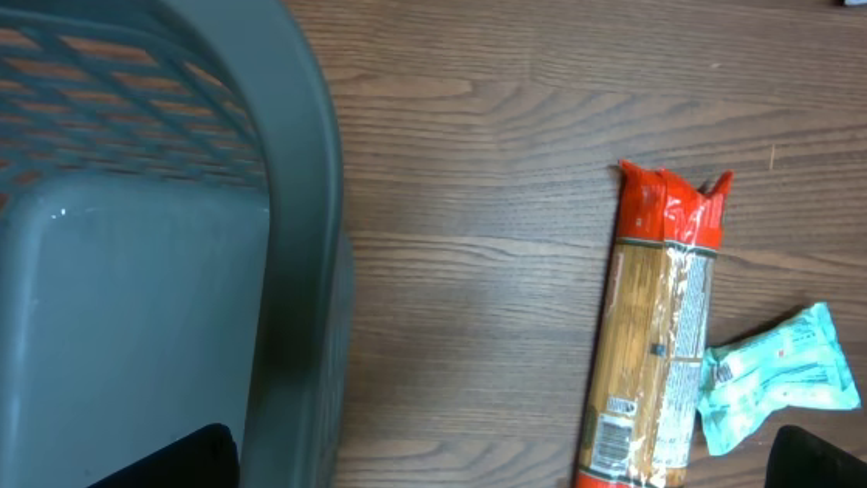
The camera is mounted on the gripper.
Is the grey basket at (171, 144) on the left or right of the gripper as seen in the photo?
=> left
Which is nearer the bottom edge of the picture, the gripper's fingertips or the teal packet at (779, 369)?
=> the gripper's fingertips
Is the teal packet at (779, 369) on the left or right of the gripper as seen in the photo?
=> right
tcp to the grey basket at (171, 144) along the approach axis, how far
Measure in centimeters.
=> roughly 20.1 cm
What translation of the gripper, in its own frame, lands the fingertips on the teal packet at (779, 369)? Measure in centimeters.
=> right 22.2 cm / down 16.4 cm / forward 24.6 cm
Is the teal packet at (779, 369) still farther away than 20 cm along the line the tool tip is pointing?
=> yep
